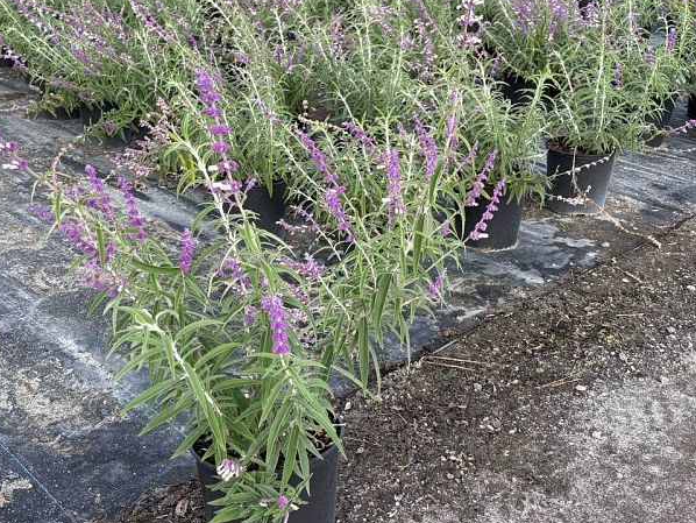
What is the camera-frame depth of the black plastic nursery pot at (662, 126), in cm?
545.5
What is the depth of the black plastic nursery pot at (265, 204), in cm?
394.7
